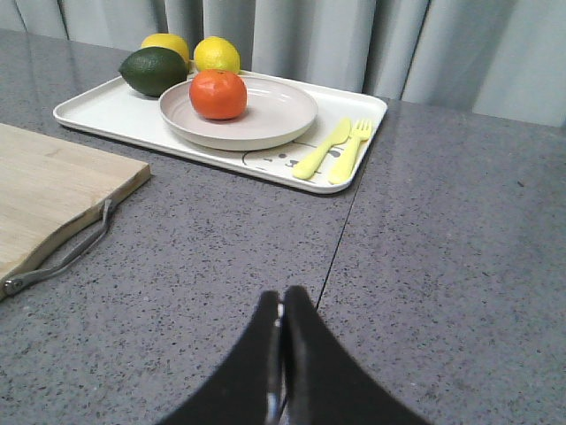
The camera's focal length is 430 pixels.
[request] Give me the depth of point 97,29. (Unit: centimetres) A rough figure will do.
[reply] I'd say 78 centimeters.
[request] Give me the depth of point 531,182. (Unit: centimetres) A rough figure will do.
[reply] I'd say 49 centimeters.
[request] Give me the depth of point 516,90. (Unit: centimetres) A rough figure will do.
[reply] I'd say 64 centimeters.
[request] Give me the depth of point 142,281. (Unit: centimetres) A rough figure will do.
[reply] I'd say 34 centimeters.
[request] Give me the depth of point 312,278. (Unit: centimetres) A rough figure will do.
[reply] I'd say 35 centimeters.
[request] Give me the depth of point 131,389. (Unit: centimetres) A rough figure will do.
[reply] I'd say 26 centimeters.
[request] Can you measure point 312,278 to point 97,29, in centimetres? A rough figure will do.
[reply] Straight line: 67 centimeters.
